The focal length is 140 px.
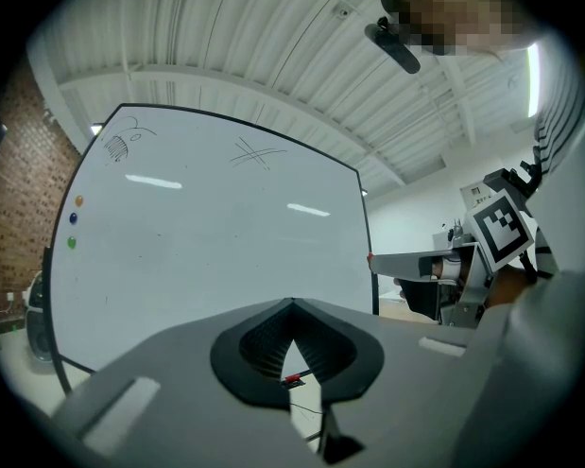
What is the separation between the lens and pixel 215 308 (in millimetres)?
306

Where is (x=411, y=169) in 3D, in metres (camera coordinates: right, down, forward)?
(2.545, -1.366, 2.358)

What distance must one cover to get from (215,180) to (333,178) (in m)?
0.50

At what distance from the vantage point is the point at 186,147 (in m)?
0.34

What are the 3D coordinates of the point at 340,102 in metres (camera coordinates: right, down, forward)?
(0.581, -1.585, 1.296)

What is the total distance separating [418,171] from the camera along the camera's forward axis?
2.37 m

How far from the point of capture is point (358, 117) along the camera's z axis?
1.48 meters

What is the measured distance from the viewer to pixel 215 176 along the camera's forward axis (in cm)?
37.2

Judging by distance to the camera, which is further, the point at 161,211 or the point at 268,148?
the point at 268,148

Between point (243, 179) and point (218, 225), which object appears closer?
point (218, 225)

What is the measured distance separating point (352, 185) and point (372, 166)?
245.1 cm

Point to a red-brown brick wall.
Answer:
(14, 208)

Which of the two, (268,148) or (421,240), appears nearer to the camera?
(268,148)

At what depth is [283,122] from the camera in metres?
1.60

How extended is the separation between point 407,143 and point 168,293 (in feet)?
10.27

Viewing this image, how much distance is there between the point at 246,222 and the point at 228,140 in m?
0.30

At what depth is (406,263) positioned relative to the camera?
0.13m

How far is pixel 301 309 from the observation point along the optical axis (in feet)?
0.31
